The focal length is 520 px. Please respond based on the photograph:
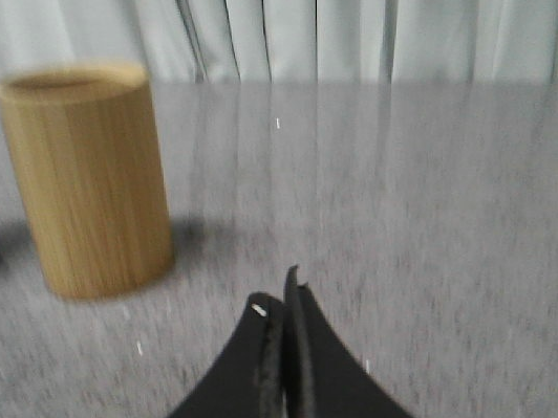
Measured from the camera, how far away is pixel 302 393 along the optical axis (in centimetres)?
7.6

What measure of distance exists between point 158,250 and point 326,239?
0.381 ft

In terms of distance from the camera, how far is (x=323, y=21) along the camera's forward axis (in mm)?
725

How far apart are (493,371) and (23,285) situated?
0.899ft

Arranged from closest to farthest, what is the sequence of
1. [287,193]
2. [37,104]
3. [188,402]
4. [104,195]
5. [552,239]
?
[188,402] → [37,104] → [104,195] → [552,239] → [287,193]

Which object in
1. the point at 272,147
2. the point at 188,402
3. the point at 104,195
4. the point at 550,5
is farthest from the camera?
the point at 550,5

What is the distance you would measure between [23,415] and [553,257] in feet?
1.029

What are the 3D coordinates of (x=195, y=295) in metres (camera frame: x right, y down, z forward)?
(-0.050, 0.052, 0.310)

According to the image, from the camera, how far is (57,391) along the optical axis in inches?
9.87

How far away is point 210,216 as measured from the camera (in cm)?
40.0

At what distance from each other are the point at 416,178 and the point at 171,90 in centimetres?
42.6

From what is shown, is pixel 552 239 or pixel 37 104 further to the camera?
pixel 552 239

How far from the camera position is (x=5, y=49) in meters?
0.835

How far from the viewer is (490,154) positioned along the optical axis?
48.9 centimetres

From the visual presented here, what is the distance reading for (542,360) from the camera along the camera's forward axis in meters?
0.260

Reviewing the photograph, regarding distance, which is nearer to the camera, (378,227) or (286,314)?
(286,314)

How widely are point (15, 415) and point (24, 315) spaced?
74 mm

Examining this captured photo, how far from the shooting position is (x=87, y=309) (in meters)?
0.302

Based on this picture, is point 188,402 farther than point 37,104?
No

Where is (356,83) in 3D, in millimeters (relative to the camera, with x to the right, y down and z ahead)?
(111, -182, 741)

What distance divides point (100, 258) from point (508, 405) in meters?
0.219

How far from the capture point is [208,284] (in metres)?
0.321

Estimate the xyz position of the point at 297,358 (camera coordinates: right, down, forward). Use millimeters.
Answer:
(3, 25, 86)
